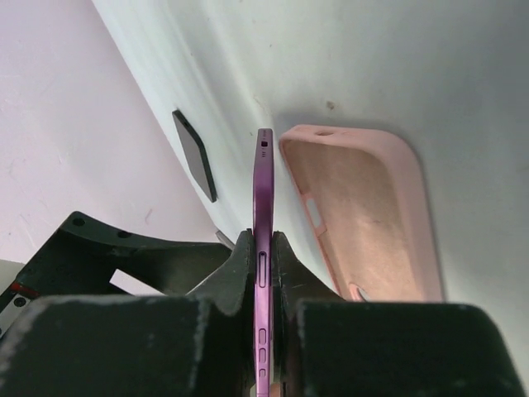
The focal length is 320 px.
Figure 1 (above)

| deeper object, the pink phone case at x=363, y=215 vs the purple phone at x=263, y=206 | the pink phone case |
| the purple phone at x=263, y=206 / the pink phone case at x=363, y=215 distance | 5.6 centimeters |
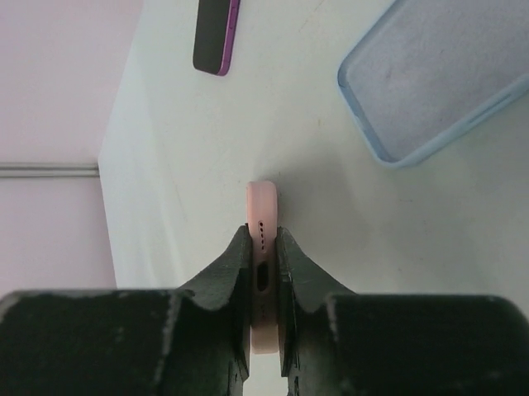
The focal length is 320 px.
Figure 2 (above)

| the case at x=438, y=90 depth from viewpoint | 15.2 centimeters |
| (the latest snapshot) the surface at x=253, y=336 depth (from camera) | 12.3 centimeters |
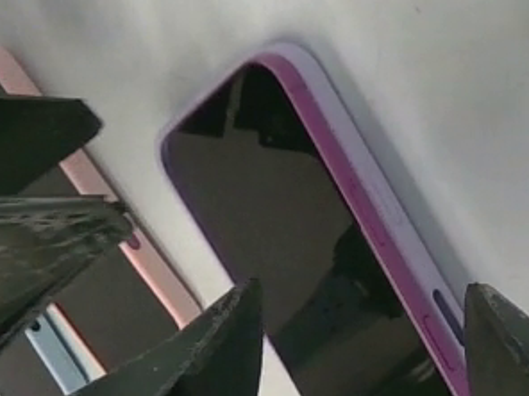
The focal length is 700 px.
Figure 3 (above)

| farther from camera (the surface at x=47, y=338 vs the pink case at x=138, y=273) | the surface at x=47, y=338 |
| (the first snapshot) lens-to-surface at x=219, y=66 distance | 21.2 centimeters |
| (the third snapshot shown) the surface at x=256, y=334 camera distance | 14.0 centimeters |
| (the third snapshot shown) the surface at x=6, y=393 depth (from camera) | 39.7 centimeters |
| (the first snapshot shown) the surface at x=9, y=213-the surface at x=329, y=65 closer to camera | the surface at x=329, y=65 |
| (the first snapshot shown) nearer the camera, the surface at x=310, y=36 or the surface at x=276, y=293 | the surface at x=276, y=293 |
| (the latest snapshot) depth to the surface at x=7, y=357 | 38.0 centimeters |
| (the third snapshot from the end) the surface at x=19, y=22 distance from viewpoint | 55.9 centimeters |
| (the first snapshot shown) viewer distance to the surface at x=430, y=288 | 13.0 centimeters |
